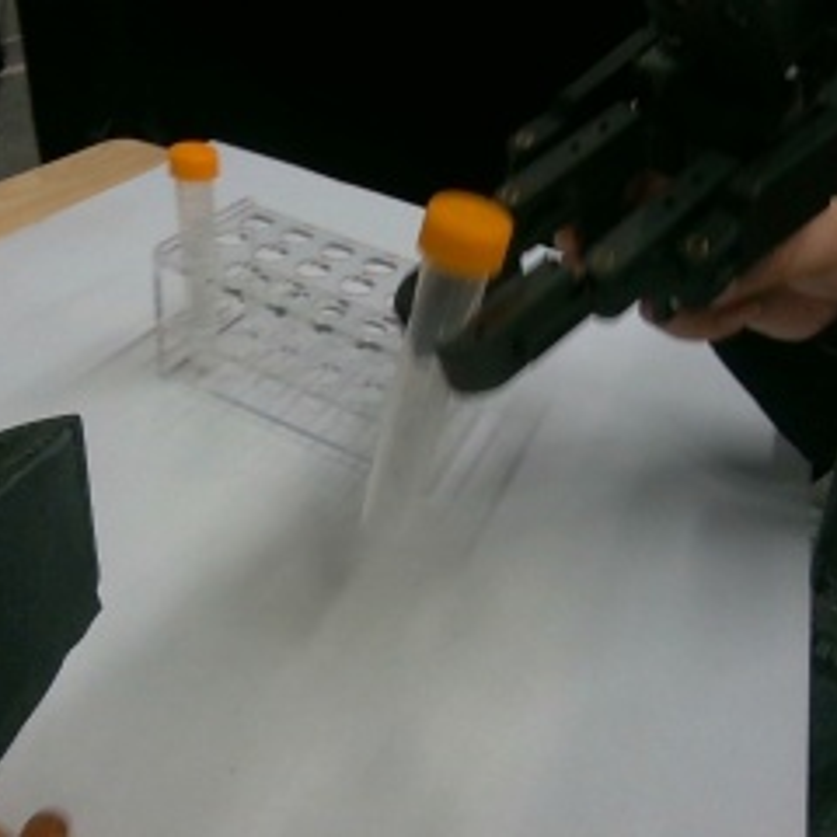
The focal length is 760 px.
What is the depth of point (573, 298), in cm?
19.4
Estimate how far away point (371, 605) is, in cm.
30.3
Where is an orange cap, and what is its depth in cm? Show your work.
Location: (469, 221)
Edges: (422, 222), (506, 246)
Size in the image = sqrt((506 - 422)^2 + (246 - 222)^2) = 87 px
Physical size: about 2.0 cm
Distance from the camera = focal length * physical size / size in the image = 760 * 2.0 / 87 = 17.5 cm
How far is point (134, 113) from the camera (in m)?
1.479
